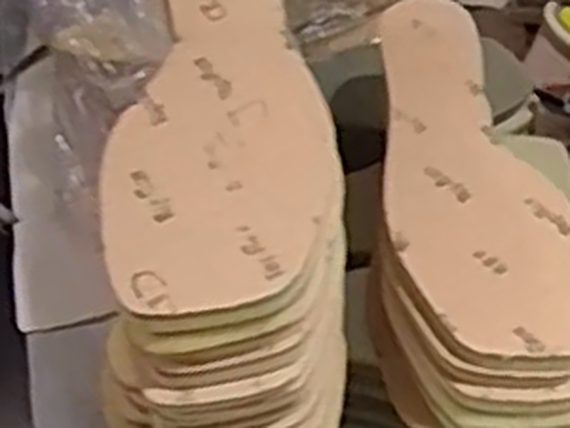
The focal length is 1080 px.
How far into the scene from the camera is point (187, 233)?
0.41 m

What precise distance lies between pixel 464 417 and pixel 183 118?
17.2 cm

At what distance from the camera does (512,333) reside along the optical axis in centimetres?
43.6

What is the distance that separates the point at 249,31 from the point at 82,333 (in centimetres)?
35.2

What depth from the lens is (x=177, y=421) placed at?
445mm

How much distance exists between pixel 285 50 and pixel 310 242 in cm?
10.4

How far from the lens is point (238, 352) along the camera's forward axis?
0.41m

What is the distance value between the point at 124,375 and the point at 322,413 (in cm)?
11.9

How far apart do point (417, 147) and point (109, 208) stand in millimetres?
160

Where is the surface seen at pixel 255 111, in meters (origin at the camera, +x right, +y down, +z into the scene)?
(-0.011, -0.041, 0.443)

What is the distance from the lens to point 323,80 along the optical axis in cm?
67.0

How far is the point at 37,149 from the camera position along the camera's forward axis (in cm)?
86.5

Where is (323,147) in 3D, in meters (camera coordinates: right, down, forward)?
(0.016, -0.026, 0.425)

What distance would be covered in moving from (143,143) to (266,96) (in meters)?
0.05

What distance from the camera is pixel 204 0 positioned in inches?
19.03

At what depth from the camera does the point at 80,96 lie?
808 millimetres

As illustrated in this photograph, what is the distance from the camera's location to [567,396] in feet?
1.48

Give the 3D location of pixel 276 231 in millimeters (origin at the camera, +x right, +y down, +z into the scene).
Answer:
(-2, 6, 399)
